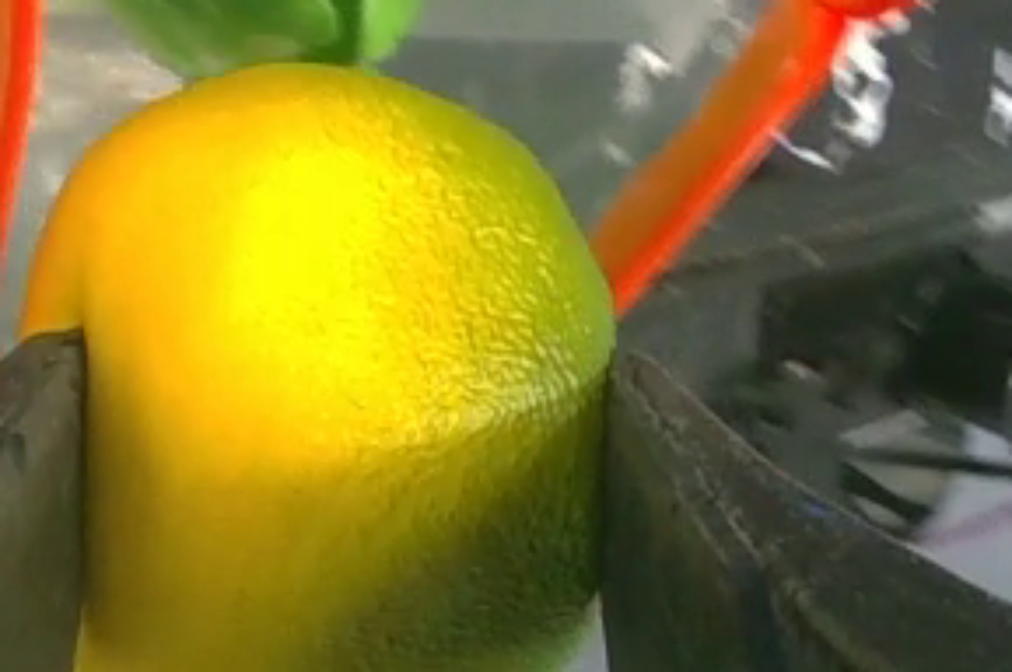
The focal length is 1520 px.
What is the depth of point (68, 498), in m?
0.133
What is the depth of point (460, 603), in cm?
12.9
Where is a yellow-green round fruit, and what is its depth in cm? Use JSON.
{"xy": [313, 267], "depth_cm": 13.1}
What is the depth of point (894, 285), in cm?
60.2
